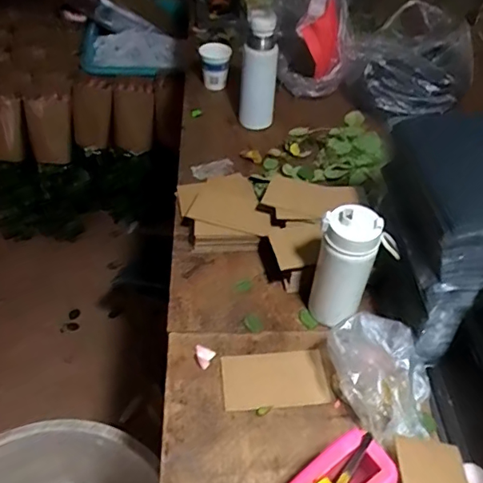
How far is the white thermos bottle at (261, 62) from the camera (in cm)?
104.1
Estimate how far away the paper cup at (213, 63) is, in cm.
120.0
